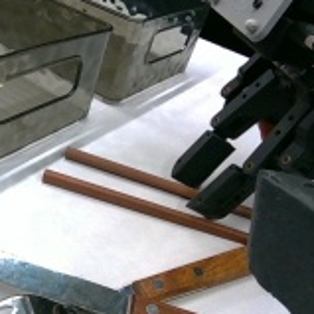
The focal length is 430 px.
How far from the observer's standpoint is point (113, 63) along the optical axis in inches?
14.44

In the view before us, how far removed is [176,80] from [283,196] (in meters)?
0.388

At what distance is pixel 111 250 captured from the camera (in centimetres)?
24.0

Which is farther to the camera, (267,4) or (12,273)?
(267,4)

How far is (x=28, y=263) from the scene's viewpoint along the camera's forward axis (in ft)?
0.637

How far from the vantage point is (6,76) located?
0.231 metres

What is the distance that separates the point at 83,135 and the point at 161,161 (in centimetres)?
6.1

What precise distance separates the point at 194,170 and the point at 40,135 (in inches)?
4.29

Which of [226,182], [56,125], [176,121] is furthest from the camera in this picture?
[176,121]

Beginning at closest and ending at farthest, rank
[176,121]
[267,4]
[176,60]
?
[267,4]
[176,121]
[176,60]

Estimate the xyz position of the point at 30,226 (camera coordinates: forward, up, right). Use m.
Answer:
(0.233, -0.039, -0.071)

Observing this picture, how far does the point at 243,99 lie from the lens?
0.953 feet

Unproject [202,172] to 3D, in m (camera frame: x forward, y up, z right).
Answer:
(0.306, -0.011, 0.029)

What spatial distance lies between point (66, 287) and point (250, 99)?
6.53 inches

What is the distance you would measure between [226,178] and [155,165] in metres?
0.068

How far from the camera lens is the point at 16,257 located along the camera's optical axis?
0.635ft

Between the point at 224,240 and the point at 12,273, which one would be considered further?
the point at 224,240

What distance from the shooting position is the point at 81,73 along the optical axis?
0.304 m

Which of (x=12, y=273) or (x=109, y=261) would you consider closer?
(x=12, y=273)

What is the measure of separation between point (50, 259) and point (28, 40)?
0.214 metres

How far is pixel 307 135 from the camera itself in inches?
9.37

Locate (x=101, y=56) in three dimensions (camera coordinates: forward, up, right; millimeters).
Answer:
(314, 74, -41)

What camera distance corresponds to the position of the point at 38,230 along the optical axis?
23.2 centimetres
